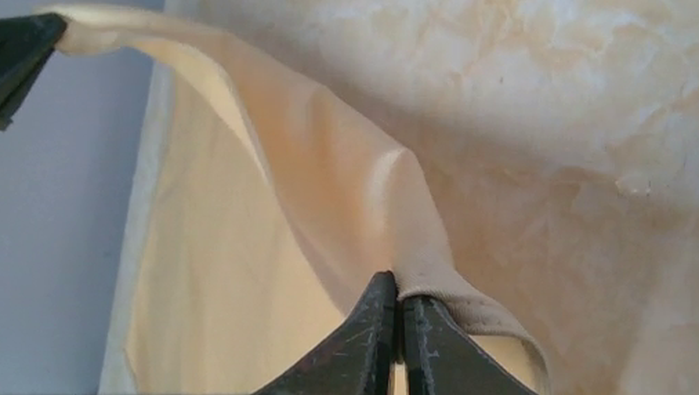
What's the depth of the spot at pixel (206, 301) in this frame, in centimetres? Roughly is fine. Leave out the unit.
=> 50
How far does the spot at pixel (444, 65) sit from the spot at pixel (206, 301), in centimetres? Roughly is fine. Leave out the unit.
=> 31
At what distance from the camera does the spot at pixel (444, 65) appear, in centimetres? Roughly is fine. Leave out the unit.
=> 28
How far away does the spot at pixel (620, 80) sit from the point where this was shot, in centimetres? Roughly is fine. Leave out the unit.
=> 21
